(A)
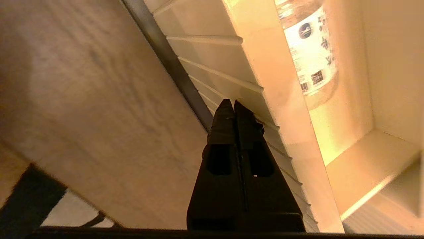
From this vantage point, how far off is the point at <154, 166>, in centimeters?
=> Close to 55.5 cm.
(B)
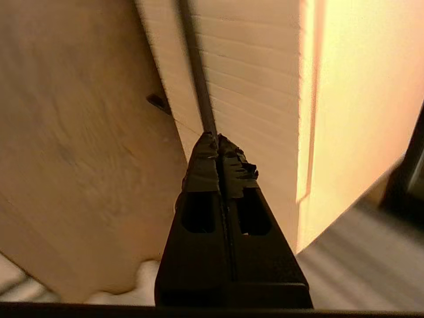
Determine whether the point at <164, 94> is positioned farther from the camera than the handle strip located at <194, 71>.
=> yep
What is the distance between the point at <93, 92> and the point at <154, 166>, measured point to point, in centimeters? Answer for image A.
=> About 23.1 cm.
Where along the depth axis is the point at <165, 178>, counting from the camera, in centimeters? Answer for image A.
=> About 58.0 cm from the camera.
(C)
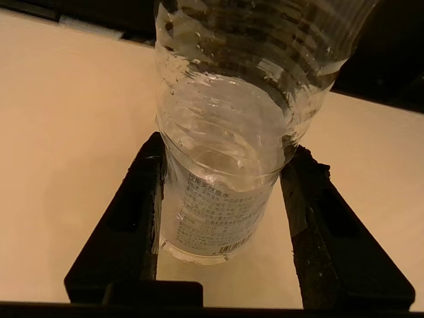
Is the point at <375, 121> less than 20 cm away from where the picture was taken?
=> nope
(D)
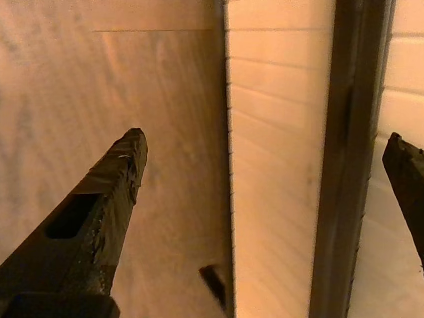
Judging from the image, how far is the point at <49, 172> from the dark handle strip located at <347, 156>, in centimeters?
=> approx 31.8 cm
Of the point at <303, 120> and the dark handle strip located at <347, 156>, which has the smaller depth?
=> The closer one is the dark handle strip located at <347, 156>.
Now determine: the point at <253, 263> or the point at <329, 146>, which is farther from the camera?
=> The point at <253, 263> is further away.
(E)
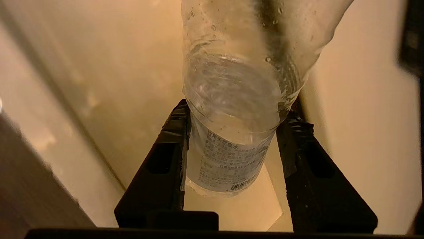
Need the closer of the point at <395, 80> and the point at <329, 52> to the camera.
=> That would be the point at <329, 52>.
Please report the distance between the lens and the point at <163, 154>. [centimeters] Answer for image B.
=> Depth: 75.8 cm.
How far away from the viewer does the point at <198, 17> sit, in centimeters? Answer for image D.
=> Around 37.1 cm.
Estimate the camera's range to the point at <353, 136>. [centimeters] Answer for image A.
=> 31.6 cm from the camera.
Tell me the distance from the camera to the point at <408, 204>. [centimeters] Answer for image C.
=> Roughly 28.4 cm from the viewpoint.
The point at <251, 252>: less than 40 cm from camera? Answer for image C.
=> yep
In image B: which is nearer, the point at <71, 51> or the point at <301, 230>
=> The closer one is the point at <301, 230>.
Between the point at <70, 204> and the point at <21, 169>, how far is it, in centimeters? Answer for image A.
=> 12.8 cm
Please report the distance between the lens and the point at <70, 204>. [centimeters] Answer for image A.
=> Approximately 49.8 cm.
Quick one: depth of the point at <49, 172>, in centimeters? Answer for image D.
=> Estimated at 35.9 cm.
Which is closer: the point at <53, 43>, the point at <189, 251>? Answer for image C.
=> The point at <189, 251> is in front.
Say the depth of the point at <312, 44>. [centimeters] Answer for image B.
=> Looks like 24.7 cm.
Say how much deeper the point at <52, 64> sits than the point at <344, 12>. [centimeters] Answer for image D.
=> 19.5 cm more distance.
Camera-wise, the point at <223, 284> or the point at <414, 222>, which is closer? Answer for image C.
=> The closer one is the point at <223, 284>.
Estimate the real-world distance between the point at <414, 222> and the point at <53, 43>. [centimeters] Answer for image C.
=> Close to 36.5 cm.
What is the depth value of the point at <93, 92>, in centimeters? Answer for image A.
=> About 44.5 cm from the camera.
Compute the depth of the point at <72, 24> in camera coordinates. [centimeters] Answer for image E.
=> 19.7 cm, roughly.
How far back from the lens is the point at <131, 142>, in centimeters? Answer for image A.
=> About 51.0 cm.
